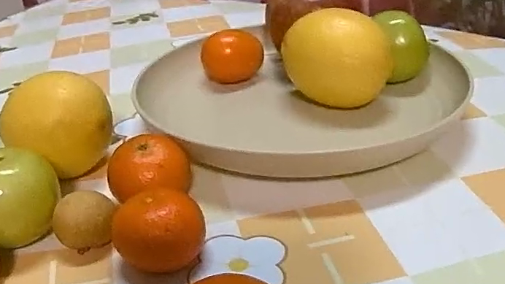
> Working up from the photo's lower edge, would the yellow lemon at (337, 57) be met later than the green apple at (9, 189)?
Yes.
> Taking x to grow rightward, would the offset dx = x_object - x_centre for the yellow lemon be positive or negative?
Positive.
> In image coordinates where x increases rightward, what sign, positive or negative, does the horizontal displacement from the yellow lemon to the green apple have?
Negative.
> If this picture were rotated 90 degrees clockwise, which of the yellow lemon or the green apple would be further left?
The green apple.
